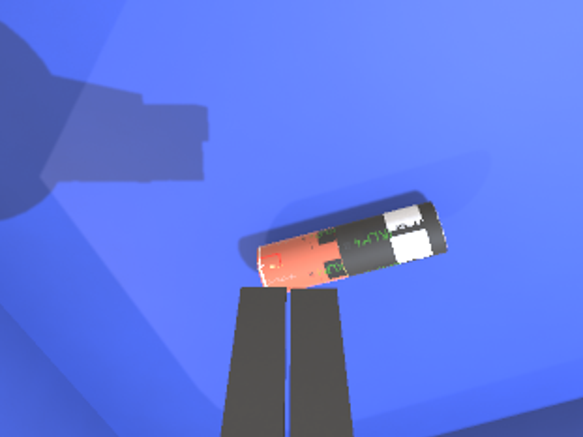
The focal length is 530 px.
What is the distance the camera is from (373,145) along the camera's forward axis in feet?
0.594

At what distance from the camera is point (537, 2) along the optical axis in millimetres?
153

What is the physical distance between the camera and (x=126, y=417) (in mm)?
263

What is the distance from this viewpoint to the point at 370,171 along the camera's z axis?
18.7 centimetres

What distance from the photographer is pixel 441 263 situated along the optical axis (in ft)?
0.690

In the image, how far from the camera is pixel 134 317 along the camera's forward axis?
227 mm

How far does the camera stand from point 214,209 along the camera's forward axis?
0.643 feet

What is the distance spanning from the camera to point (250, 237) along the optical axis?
20.3 centimetres
